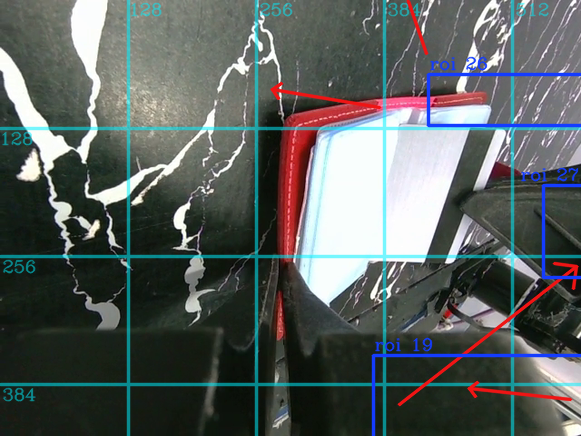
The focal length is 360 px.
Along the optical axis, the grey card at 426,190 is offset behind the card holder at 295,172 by 0.057 m.
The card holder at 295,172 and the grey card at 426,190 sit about 0.090 m from each other.
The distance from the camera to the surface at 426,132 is 0.168 m.
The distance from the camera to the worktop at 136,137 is 0.095 m.
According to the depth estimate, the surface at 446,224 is 0.197 m from the camera.
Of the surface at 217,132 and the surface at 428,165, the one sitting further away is the surface at 428,165.
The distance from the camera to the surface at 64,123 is 0.082 m.
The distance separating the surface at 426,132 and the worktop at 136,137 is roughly 0.131 m.
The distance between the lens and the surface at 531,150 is 0.384 m.
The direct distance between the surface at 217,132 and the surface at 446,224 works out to 0.143 m.
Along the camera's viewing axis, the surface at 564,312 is 0.402 m out.
